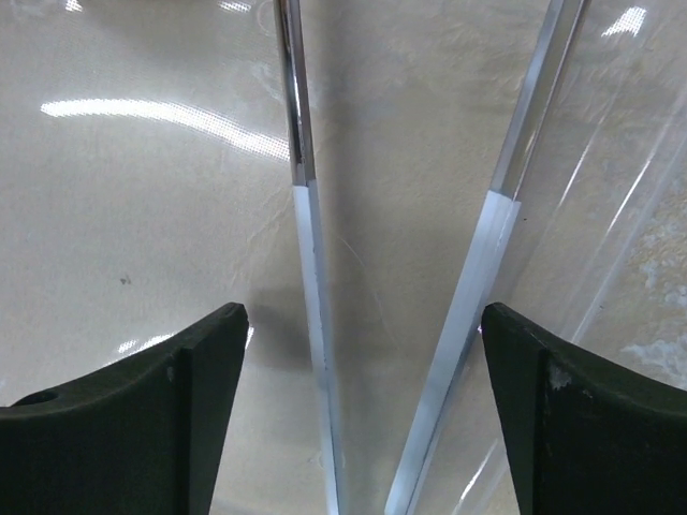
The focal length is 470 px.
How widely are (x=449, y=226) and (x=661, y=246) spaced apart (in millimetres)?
70

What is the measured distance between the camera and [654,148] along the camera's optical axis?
0.456ft

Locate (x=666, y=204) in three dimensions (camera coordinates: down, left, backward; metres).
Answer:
(-0.017, -0.104, -0.142)

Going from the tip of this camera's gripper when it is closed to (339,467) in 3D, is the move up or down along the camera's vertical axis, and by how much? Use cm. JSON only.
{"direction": "down", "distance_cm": 6.0}

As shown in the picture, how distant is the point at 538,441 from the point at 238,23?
13.9cm

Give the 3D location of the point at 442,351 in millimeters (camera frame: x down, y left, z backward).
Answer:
(32, -34, -158)

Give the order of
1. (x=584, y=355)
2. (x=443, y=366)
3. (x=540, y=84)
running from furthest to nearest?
(x=443, y=366)
(x=540, y=84)
(x=584, y=355)

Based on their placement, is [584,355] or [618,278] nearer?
[584,355]

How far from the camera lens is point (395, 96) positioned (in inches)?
5.57

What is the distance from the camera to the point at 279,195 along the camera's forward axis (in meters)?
0.151

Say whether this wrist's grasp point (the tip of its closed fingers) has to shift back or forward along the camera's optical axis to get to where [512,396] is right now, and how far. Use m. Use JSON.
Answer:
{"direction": "back", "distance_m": 0.032}

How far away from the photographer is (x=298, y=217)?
5.97 inches

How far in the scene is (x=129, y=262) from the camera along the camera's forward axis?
0.522ft

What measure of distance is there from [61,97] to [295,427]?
0.439ft

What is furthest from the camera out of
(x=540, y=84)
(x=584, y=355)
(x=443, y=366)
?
(x=443, y=366)

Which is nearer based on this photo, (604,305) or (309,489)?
(604,305)

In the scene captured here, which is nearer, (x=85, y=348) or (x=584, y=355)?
(x=584, y=355)

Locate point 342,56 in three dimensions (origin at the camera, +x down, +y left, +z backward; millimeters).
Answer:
(-61, 0, -140)

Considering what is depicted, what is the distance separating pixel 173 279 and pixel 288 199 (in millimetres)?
48

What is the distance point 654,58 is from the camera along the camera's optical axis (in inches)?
5.26

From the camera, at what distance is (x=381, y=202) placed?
0.488 ft

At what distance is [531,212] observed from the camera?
0.146 metres

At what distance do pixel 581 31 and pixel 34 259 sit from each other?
0.190 metres

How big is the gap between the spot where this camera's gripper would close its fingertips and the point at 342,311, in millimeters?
11

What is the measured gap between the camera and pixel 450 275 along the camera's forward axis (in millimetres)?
152

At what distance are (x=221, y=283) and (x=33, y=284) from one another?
0.065 m

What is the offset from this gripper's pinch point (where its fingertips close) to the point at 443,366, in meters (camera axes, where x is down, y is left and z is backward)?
(0.020, -0.028, -0.010)
